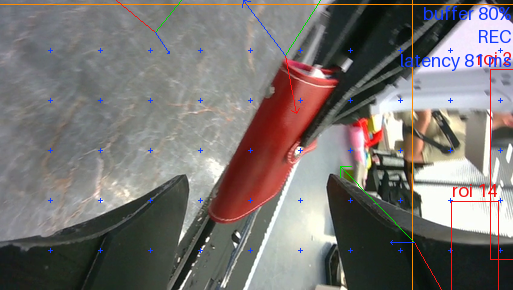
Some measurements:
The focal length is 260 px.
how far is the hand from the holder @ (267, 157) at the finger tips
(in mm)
14 millimeters
